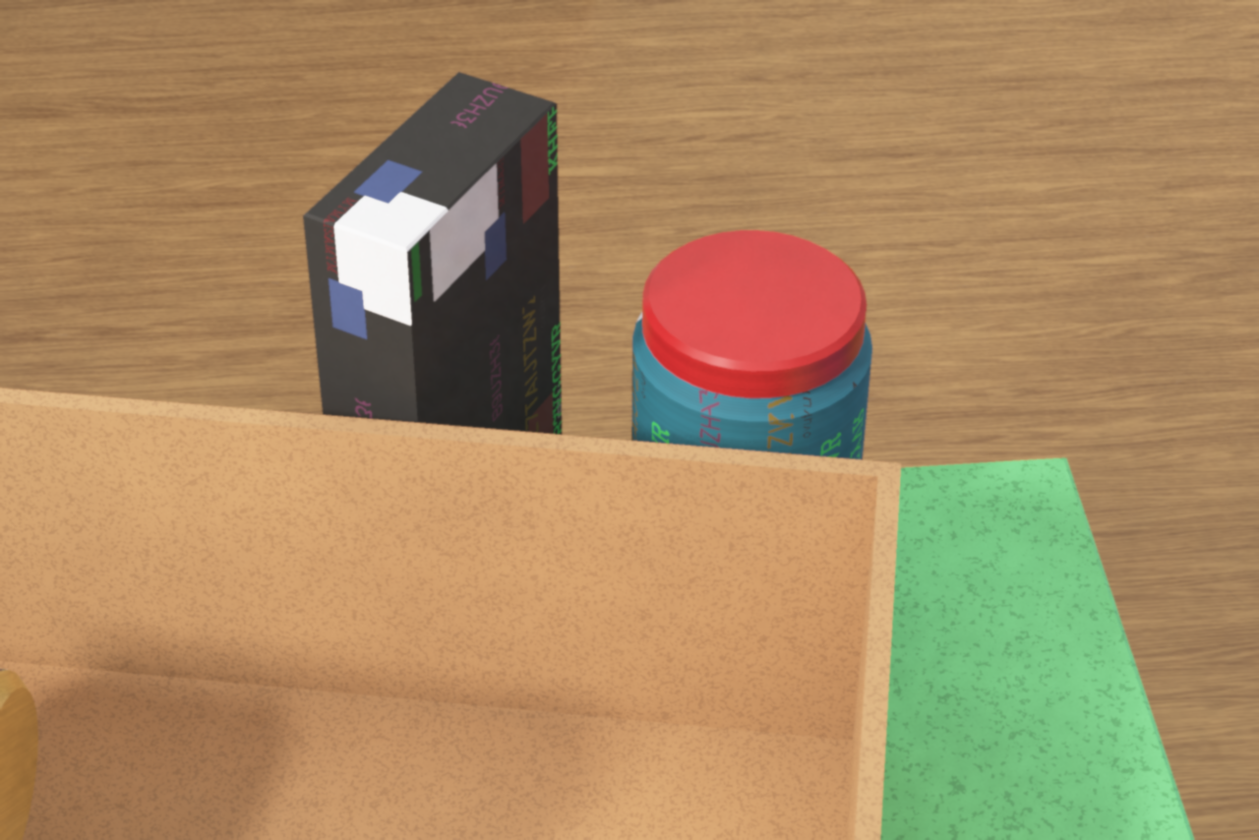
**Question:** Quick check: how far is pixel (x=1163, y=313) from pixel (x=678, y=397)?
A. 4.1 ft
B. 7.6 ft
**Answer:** A

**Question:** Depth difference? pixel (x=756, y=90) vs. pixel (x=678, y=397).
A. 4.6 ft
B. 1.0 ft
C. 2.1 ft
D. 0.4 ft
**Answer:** A

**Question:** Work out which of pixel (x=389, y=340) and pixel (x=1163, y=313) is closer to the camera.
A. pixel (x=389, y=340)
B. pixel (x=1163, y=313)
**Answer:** A

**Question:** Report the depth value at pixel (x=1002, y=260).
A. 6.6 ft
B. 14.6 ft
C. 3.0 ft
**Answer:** A

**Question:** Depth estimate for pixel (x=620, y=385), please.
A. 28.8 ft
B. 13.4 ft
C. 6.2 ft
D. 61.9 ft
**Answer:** C

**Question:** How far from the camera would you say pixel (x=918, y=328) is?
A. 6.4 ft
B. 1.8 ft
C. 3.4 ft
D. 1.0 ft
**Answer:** A

